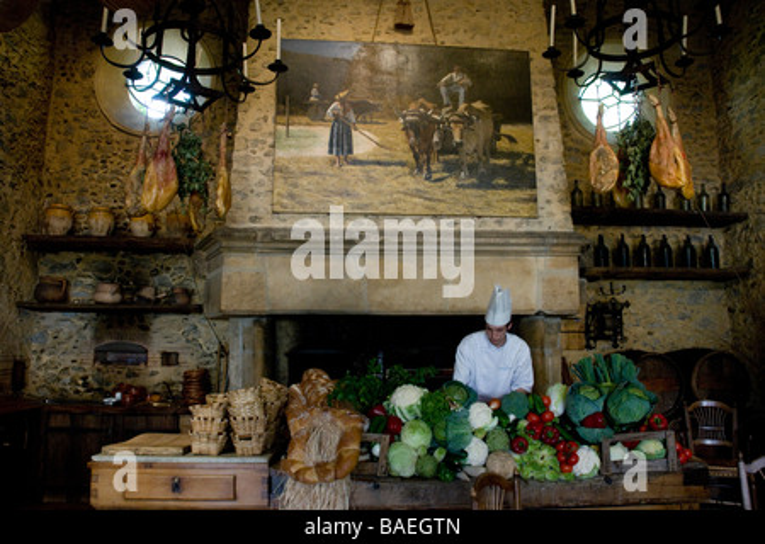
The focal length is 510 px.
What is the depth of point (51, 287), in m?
5.422
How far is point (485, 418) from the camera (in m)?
2.420
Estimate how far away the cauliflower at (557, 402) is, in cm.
264.7
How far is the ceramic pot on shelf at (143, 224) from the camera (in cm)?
557.0
